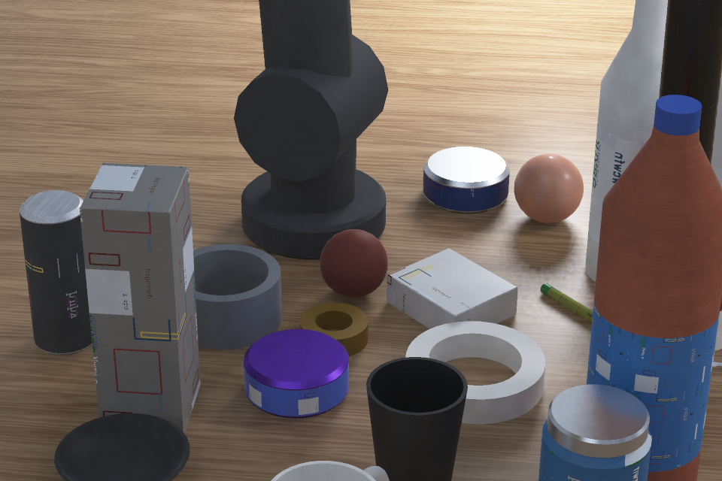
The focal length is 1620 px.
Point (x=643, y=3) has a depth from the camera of 1.35 metres.
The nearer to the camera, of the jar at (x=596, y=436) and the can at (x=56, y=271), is the jar.
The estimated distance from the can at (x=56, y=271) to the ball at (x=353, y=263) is 0.26 metres.
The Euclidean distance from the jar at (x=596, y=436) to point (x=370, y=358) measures 0.33 metres.
